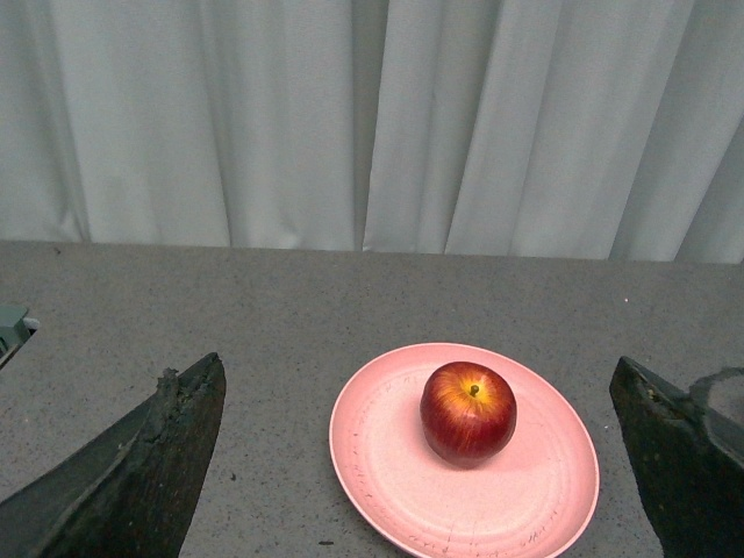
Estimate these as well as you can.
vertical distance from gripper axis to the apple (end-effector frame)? 19.8 centimeters down
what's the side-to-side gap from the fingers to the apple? 6.5 centimeters to the right
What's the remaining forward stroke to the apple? 18.2 centimeters
